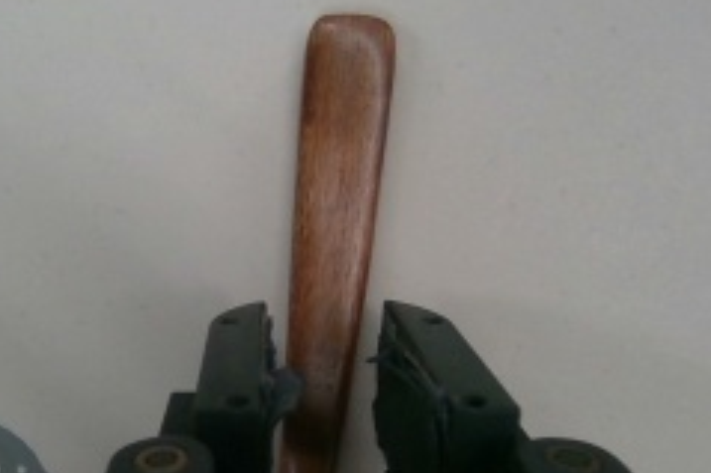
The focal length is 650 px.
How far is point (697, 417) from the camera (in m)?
0.11
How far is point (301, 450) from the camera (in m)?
0.11
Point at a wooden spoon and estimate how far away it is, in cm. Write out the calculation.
Pixel: (334, 218)
Edge pixels: (285, 344), (356, 352)
Span in pixels = sqrt((356 - 285)**2 + (352 - 344)**2) = 71 px
Actual span ~ 1.3 cm
Depth = focal length * actual span / span in pixels = 650 * 1.3 / 71 = 11.9 cm
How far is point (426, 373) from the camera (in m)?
0.08
